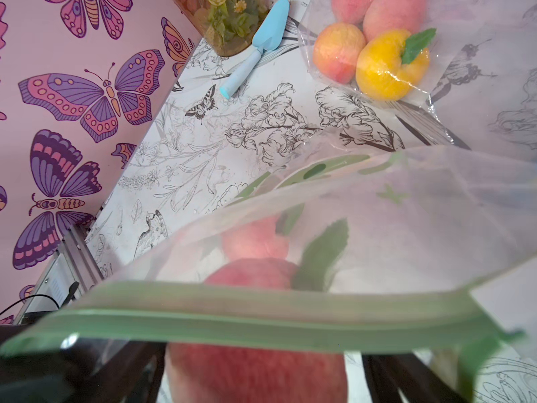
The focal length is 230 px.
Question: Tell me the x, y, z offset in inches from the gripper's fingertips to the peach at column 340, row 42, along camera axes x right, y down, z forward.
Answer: (3.8, -9.1, 7.4)

